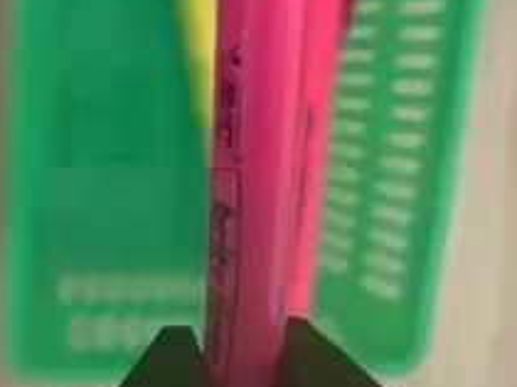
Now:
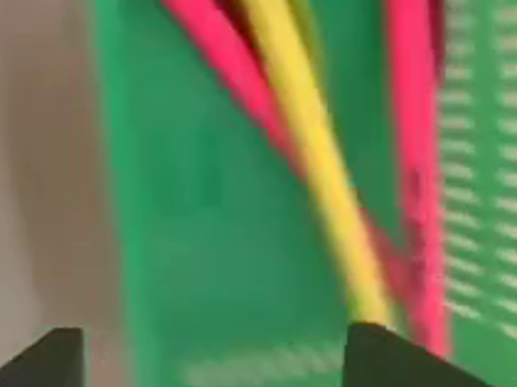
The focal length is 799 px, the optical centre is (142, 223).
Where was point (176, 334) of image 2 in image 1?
[50, 254]
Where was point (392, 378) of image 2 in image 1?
on the gripper
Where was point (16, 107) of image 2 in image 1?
out of view
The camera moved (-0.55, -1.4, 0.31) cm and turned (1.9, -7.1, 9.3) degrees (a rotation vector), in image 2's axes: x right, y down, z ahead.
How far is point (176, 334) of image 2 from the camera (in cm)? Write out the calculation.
In image 1: (50, 254)
Lens distortion: small
Corrected for the turn = (50, 254) rotated by (-1.9, 7.1, -9.3) degrees = (157, 287)
Shift in y = 287 - 334 = -47 px
Pixels from centre = 287 - 223 = 64 px
Depth = (focal length * move down - pixels from centre * move ahead) / shift = (799 * (-1.4) - 64 * 0.31) / (-47) = (-1118.6 - 19.84) / (-47) = -1138.44 / (-47) = 24.2 cm
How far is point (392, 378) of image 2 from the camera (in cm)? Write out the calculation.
In image 1: it moves with the camera, so can't triangulate
Depth by eye: about 8.8 cm
